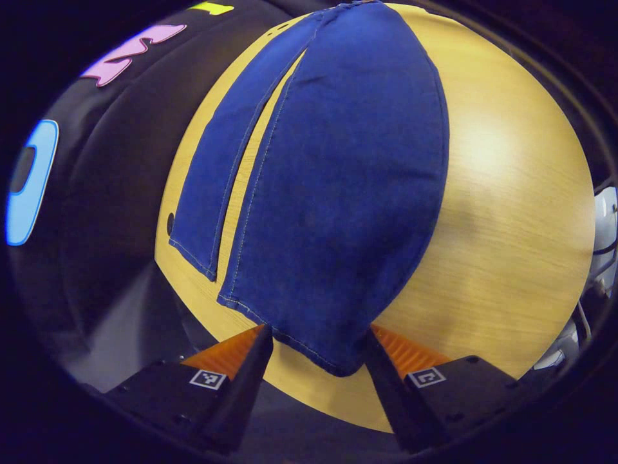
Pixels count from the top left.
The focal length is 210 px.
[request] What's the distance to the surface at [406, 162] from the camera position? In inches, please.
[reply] About 4.9 inches.
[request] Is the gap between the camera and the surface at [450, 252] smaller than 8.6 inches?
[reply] Yes.
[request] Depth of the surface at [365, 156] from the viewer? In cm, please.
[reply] About 14.4 centimeters.
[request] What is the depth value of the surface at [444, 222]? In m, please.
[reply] About 0.113 meters.
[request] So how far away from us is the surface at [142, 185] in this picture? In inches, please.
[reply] About 15.3 inches.
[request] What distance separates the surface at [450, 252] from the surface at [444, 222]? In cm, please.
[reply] About 2.3 centimeters.
